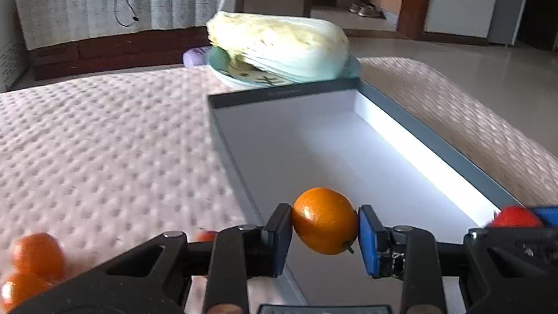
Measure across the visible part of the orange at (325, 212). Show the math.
Real span ≈ 3.1 cm
Opposite edges: (325, 187), (325, 254)
Apparent span = 254 − 187 = 67 px
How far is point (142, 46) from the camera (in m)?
1.480
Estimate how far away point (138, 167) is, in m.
0.265
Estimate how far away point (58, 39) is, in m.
1.270
